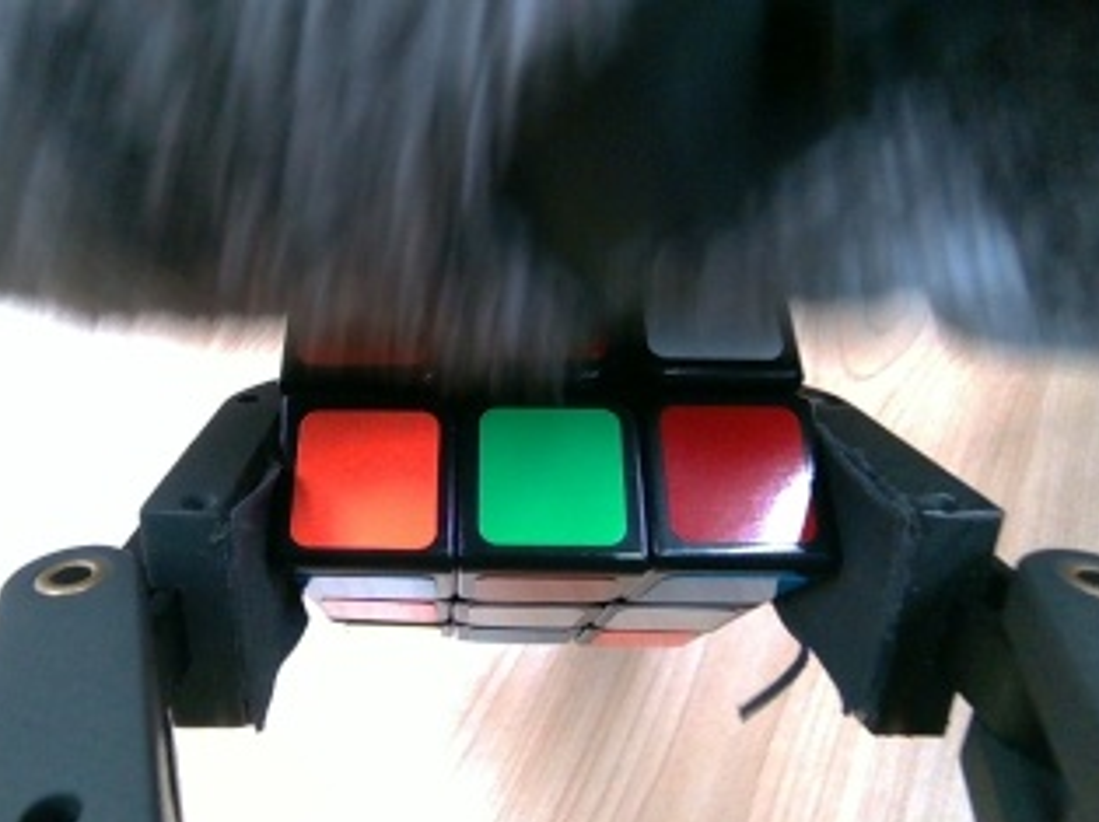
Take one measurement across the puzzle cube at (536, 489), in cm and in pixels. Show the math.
Physical size: about 6.1 cm
Opposite edges: (282, 506), (820, 471)
Apparent size = sqrt((820 - 282)^2 + (506 - 471)^2) = 539 px
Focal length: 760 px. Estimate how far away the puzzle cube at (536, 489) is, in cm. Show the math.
Depth = focal length * physical size / apparent size = 760 * 6.1 / 539 = 8.6 cm
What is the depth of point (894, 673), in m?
0.076
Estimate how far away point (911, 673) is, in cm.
7.6
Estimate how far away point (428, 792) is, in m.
0.180
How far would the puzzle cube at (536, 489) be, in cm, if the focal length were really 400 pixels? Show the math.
Depth = focal length * physical size / apparent size = 400 * 6.1 / 539 = 4.5 cm
